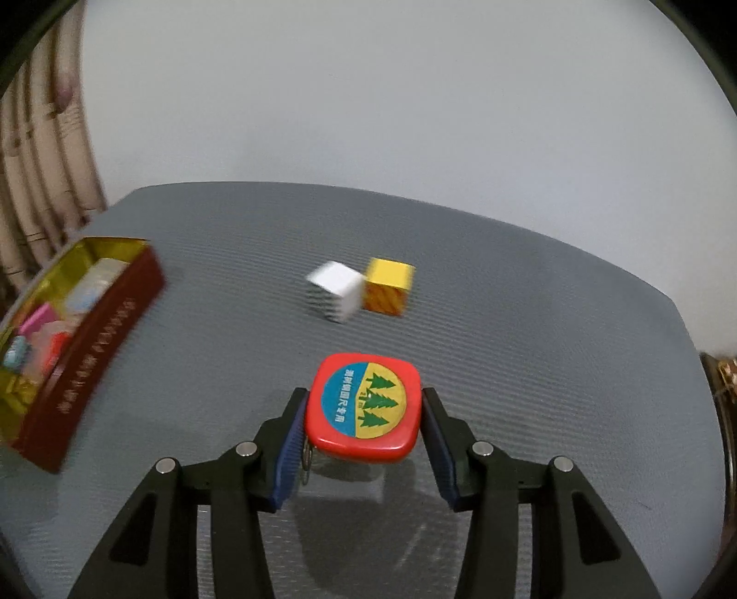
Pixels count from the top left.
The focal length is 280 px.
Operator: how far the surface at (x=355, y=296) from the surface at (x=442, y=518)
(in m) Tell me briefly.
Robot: About 0.182 metres, straight-line.
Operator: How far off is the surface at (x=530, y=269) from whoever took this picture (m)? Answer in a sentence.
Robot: I'd say 0.313 metres.
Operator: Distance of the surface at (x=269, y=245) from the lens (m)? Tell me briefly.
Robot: Roughly 0.316 metres from the viewpoint.
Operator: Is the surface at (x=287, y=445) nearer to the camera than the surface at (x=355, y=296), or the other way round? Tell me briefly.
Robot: The surface at (x=287, y=445), I think.
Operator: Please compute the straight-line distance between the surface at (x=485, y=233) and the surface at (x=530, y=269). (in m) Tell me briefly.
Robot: About 0.082 metres apart.
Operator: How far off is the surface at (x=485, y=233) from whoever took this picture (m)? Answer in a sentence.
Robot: That's 0.358 metres.
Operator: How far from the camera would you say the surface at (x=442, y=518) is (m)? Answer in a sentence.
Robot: It's roughly 0.143 metres from the lens.
